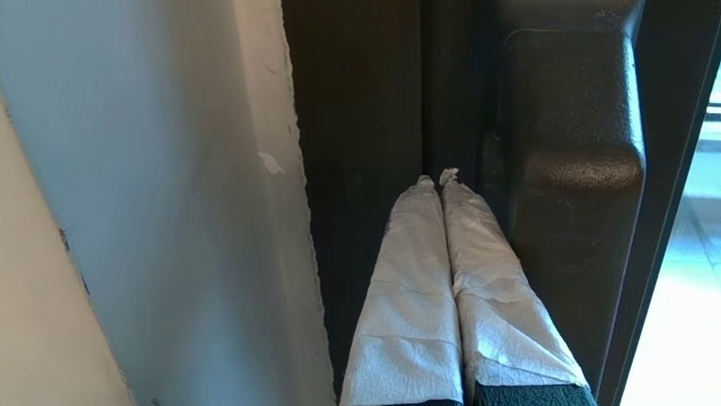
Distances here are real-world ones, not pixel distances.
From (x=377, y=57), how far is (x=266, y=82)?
0.043 metres

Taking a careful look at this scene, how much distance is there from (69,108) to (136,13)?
0.114ft

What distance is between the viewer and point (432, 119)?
20.4 centimetres

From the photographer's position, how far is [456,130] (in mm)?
202

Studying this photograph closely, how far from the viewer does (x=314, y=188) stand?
232 millimetres

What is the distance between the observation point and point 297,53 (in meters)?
0.207

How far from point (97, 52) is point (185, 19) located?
0.123ft

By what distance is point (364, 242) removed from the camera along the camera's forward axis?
0.236 m

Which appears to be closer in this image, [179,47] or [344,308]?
[179,47]

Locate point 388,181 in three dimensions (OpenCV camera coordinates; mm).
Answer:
(11, -8, 220)

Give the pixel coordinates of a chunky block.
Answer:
[577,109]

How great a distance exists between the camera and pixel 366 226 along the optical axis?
0.233 meters

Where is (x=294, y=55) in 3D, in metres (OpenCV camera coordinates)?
(-0.022, -0.051, 0.207)

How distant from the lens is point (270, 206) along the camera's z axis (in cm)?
24.0

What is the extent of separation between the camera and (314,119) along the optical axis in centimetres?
21.7

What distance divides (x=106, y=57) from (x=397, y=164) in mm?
103
